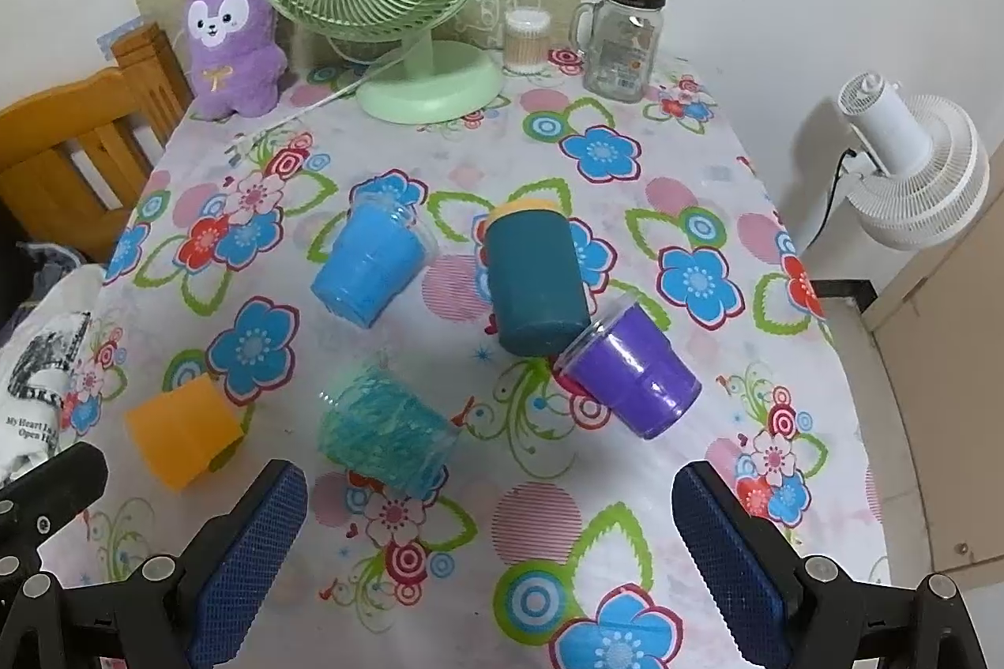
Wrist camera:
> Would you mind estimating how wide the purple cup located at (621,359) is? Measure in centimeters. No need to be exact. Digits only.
6
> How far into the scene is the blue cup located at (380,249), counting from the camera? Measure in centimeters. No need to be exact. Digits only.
33
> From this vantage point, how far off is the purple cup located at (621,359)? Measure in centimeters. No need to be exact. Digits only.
28
